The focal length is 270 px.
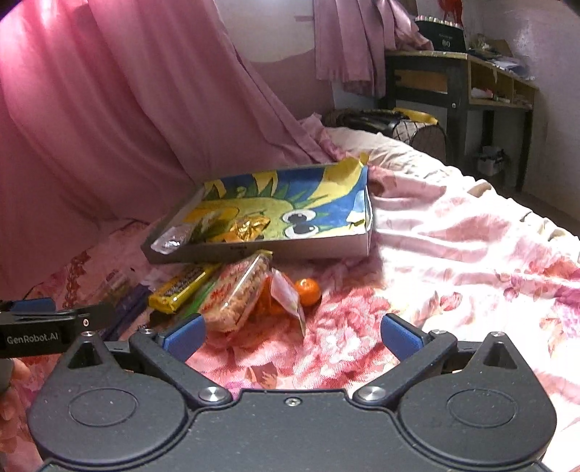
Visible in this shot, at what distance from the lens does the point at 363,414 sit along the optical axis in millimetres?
50

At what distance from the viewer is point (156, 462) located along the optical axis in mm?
33

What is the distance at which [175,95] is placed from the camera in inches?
20.34

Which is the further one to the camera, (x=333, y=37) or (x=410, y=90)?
(x=410, y=90)

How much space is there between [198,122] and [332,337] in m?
0.573

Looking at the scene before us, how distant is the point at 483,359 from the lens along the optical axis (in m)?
0.063

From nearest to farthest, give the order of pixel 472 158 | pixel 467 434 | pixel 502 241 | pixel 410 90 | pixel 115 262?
pixel 467 434 < pixel 502 241 < pixel 115 262 < pixel 410 90 < pixel 472 158

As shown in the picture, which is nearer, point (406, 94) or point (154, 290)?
point (154, 290)

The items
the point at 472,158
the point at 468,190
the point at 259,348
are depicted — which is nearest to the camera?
the point at 259,348

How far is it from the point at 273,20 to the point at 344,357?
0.834m

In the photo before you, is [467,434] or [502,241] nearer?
[467,434]

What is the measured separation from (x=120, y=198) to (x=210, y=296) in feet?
1.356

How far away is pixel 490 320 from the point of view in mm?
243

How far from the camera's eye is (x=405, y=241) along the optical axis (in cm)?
36.2

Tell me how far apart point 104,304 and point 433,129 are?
706mm

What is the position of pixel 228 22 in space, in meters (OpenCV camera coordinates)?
(-0.172, -0.610, 0.518)

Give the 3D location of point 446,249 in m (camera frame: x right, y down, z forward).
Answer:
(0.214, -0.002, 0.335)

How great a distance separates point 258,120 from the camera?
591 mm

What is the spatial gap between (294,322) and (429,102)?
2.607 feet

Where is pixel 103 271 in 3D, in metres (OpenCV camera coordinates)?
(-0.335, 0.038, 0.394)

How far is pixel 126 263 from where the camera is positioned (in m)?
0.403

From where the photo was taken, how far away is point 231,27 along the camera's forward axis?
0.531 m

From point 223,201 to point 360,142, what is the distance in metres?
0.317
